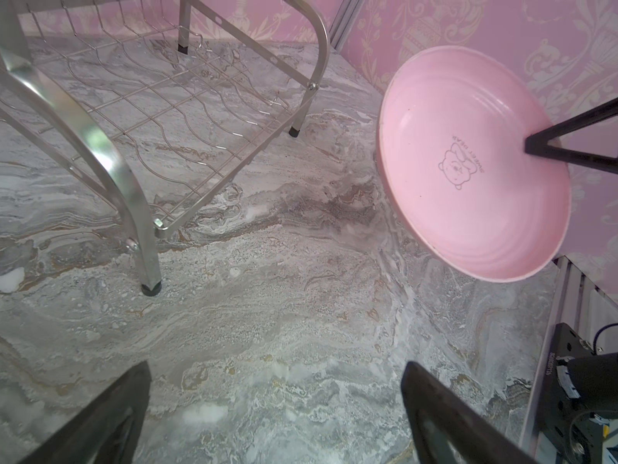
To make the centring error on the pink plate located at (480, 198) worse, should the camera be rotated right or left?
Left
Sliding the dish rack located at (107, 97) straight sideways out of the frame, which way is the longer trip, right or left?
Right
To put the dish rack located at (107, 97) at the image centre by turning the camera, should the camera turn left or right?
Left
